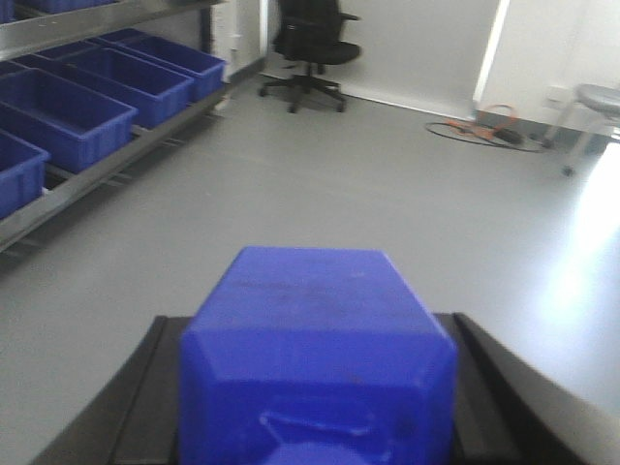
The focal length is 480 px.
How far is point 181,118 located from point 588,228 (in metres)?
2.03

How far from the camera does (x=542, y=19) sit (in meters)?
3.08

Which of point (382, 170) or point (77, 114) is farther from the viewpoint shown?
point (382, 170)

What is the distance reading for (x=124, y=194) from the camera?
2098 millimetres

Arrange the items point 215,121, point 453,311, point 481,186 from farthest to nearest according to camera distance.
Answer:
1. point 215,121
2. point 481,186
3. point 453,311

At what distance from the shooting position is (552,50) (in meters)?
3.12

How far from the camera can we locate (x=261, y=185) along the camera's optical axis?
2313 millimetres

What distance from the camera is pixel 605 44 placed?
3.01 m

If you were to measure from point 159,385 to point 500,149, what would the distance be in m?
3.26

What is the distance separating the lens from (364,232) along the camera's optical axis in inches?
80.80

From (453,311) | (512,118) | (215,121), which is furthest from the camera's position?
(512,118)

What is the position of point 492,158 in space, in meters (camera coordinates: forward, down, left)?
(2.921, -0.353, -1.118)

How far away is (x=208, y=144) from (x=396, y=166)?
1.05 meters

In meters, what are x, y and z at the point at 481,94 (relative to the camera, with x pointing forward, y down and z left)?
(3.350, -0.850, -1.207)

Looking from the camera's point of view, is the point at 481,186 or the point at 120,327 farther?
the point at 481,186

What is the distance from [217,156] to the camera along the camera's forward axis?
2.53 meters

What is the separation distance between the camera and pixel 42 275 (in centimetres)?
159.6

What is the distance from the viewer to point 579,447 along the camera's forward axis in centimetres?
6.5

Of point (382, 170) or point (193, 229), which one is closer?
point (193, 229)

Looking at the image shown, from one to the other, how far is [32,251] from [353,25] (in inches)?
105.59

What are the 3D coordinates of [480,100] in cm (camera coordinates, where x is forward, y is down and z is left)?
(336.5, -81.4, -120.6)

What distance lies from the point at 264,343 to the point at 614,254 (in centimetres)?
243.8

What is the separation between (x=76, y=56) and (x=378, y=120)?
188.7 centimetres
